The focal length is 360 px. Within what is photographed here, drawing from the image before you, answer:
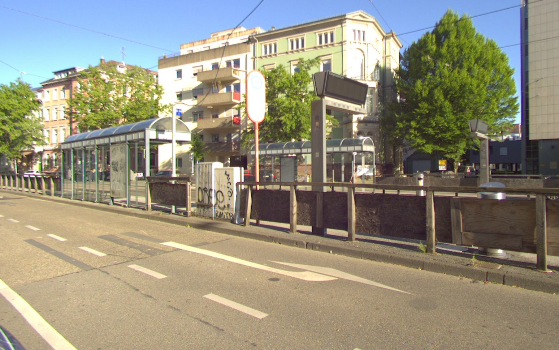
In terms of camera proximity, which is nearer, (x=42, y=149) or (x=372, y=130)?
(x=372, y=130)

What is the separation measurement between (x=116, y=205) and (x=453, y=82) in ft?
83.5

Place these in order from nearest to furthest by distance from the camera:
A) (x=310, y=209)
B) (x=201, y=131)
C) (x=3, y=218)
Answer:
1. (x=310, y=209)
2. (x=3, y=218)
3. (x=201, y=131)

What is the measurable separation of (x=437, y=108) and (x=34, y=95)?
2342 inches

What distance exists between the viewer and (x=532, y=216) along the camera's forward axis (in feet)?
15.0

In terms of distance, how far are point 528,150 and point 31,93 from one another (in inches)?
2898

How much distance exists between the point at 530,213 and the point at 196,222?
7121 millimetres

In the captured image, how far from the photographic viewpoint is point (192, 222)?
9.19 metres

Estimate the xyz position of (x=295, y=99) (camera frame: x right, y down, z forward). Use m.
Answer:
(1.48, -6.71, 32.65)

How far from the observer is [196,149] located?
39.2 m

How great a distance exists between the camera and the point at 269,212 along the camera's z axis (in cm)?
792

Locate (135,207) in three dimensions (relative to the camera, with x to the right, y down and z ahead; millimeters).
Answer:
(-5143, 1117, 13197)

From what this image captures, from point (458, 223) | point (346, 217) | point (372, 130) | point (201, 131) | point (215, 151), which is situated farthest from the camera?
point (201, 131)

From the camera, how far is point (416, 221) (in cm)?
566

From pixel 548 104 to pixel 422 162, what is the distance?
739 inches

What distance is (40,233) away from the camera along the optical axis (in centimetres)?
865

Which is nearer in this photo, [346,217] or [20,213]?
[346,217]

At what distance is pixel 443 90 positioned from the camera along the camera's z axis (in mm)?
28645

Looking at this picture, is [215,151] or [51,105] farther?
[51,105]

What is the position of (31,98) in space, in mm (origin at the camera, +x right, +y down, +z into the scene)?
(-38993, -11772, 58162)

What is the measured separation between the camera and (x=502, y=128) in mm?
27707

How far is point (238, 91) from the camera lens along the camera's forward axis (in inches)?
1784

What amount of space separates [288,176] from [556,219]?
18.9m
